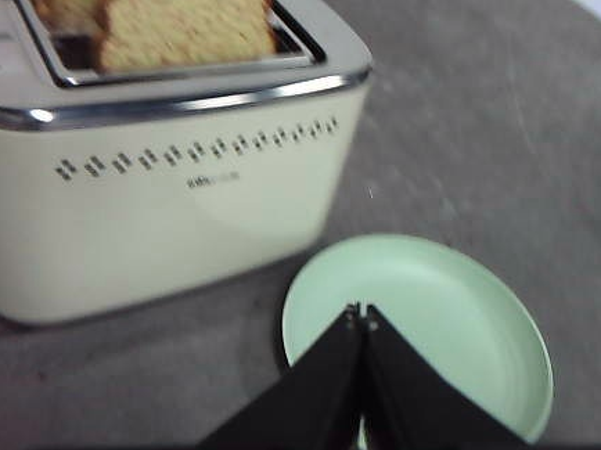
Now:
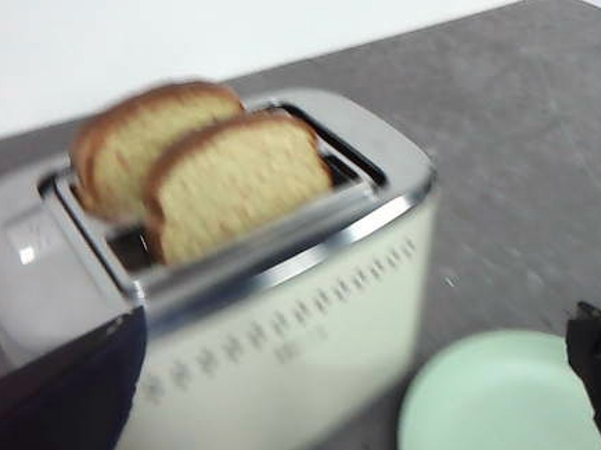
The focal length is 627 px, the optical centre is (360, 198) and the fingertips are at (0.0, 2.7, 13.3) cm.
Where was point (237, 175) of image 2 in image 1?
[186, 14]
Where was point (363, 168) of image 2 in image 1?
[307, 45]
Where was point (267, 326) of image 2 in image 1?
[186, 153]
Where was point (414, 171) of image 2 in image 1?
[354, 59]
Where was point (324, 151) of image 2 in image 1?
[275, 25]
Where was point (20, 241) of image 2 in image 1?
out of view
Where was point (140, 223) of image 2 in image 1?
[86, 35]
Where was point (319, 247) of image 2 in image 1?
[248, 94]
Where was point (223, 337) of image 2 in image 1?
[142, 149]
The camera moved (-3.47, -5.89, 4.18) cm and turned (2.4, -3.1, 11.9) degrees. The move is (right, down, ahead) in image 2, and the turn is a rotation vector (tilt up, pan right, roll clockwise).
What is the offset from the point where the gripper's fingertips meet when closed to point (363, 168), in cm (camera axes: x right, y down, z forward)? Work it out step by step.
Same point in image 1: (307, 45)
Lens distortion: small
Corrected for the turn = (307, 45) rotated by (-2.4, 3.1, -11.9) degrees = (314, 83)
Parallax in y = 83 − 168 = -85 px
Pixels from centre = 83 − 198 = -115 px
Depth = (focal length × move down − pixels from centre × move ahead) / parallax = (627 × (-5.89) − (-115) × 4.18) / (-85) = (-3693.03 − (-480.7)) / (-85) = -3212.33 / (-85) = 37.8 cm
Right of the camera = (x − centre x) × depth / focal length = (363 − 360) × 37.8 / 627 = 0.2 cm
Down from the camera = (y − centre y) × depth / focal length = (168 − 198) × 37.8 / 627 = -1.8 cm
From the fingertips = (right, down, depth) − fingertips = (0.2, -1.8, 37.8) − (0.0, 2.7, 13.3) = (0.2, -4.5, 24.5) cm
Would closing now pinch that exact spot? no
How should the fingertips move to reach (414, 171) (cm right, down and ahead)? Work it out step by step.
Same point in image 1: (354, 59)
Lens distortion: small
Corrected for the turn = (354, 59) rotated by (-2.4, 3.1, -11.9) degrees = (362, 87)
Parallax in y = 87 − 171 = -84 px
Pixels from centre = 87 − 198 = -111 px
Depth = (focal length × move down − pixels from centre × move ahead) / parallax = (627 × (-5.89) − (-111) × 4.18) / (-84) = (-3693.03 − (-463.98)) / (-84) = -3229.05 / (-84) = 38.4 cm
Right of the camera = (x − centre x) × depth / focal length = (414 − 360) × 38.4 / 627 = 3.3 cm
Down from the camera = (y − centre y) × depth / focal length = (171 − 198) × 38.4 / 627 = -1.7 cm
From the fingertips = (right, down, depth) − fingertips = (3.3, -1.7, 38.4) − (0.0, 2.7, 13.3) = (3.3, -4.4, 25.1) cm
Would closing now pinch that exact spot? no
